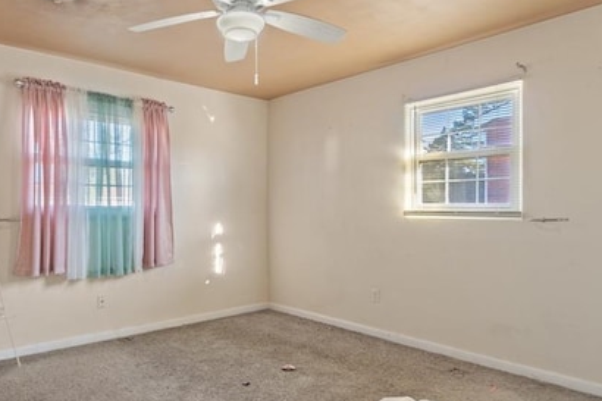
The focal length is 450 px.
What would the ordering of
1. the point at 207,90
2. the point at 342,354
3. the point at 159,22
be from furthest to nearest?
the point at 207,90
the point at 342,354
the point at 159,22

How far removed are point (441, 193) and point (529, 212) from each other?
2.43 ft

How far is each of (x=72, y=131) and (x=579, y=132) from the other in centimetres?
392

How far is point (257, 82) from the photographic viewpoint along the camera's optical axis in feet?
15.6

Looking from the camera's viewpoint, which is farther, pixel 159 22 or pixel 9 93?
pixel 9 93

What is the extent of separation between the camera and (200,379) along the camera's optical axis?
3.13m

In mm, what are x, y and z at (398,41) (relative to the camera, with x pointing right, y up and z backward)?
(756, 1259, -3740)

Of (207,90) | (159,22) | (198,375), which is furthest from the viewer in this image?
(207,90)

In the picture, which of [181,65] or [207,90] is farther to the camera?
[207,90]

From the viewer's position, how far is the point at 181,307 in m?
4.64

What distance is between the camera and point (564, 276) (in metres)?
3.31

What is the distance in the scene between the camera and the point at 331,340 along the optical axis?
4.24 m

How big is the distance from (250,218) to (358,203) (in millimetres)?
1434

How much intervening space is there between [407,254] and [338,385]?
1489 millimetres

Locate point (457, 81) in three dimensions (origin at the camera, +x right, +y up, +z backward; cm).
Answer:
(126, 97, -391)

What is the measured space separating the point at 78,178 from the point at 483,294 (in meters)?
3.53

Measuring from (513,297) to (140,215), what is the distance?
328 cm

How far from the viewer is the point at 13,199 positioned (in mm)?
3491

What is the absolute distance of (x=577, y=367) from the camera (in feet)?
10.6

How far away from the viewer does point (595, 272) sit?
3184 millimetres

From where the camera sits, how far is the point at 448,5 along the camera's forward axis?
122 inches

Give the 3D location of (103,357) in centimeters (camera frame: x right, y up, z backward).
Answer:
(-165, -131, -351)

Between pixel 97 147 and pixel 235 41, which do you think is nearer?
pixel 235 41
